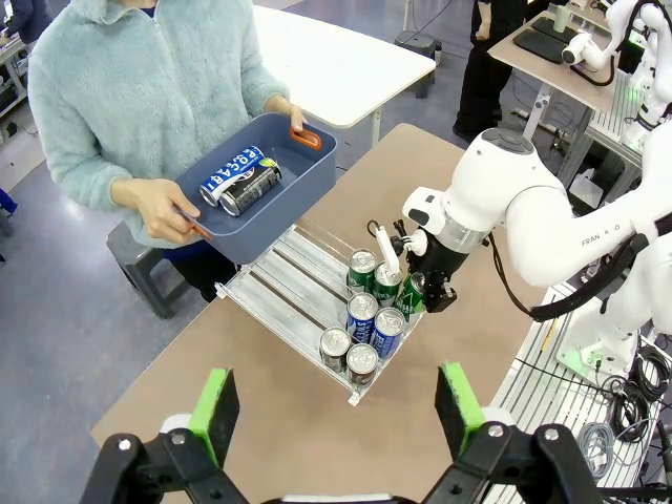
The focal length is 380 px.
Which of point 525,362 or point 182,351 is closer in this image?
point 182,351

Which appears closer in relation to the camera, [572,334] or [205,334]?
[205,334]

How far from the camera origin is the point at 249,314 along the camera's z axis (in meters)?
0.780

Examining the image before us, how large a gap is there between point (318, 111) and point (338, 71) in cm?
26.6

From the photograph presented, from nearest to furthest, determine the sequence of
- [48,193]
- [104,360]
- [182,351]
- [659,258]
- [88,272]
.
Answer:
[659,258]
[182,351]
[104,360]
[88,272]
[48,193]

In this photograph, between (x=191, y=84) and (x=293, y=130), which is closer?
(x=191, y=84)

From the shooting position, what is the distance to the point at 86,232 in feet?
6.592

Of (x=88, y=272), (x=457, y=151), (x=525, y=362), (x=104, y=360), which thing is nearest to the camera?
(x=525, y=362)

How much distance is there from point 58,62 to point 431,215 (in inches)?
25.46

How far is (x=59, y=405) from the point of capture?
56.14 inches

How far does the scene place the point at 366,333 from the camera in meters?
0.669

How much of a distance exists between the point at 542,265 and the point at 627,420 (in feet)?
2.535

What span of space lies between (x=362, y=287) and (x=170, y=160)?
0.449 m

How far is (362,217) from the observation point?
0.914 metres

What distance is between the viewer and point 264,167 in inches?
26.16

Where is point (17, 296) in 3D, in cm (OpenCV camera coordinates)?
(-200.4, 26.0, 174.6)

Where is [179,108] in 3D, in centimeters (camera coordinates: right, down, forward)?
(-29.1, -26.8, 61.7)

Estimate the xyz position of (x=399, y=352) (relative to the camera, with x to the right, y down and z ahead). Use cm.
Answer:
(12.3, 19.4, 73.5)

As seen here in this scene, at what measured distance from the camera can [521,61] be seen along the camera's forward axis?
1.420 meters

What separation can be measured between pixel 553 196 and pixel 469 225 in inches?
4.83

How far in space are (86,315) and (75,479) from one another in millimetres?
876

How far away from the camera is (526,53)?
1470mm

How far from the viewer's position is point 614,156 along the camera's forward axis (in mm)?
1681
